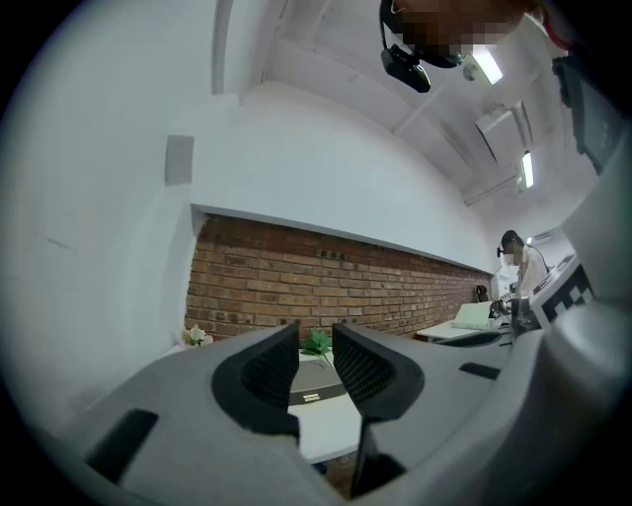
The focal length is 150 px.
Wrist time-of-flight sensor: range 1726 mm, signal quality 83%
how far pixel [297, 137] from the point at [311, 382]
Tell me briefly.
Close to 131 centimeters.
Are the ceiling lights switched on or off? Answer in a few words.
They are switched on.
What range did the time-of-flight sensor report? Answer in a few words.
1726 mm
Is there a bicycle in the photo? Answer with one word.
No
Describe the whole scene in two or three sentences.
A wide-angle view looks past a grey gripper with two black ribbed fingers into a room with white walls and a long stretch of exposed brick. There are white tables, some green leaves and pale flowers. A person in a light top and dark headwear stands in the background on the right, and part of another person's head shows at the top.
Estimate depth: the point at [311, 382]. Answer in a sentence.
I'd say 34 centimeters.
